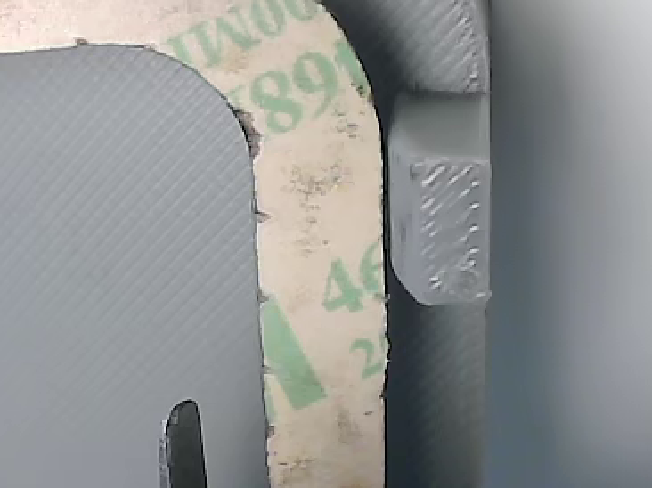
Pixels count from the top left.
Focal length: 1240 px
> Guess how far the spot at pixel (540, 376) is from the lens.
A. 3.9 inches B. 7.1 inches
B
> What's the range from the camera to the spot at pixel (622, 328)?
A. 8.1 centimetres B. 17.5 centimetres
B
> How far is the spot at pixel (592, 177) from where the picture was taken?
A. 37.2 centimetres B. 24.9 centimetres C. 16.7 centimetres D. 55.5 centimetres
C
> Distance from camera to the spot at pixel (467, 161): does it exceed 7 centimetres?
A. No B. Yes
B
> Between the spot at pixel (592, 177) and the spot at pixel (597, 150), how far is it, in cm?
0.4 centimetres
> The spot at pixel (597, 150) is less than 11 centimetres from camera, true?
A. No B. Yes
A
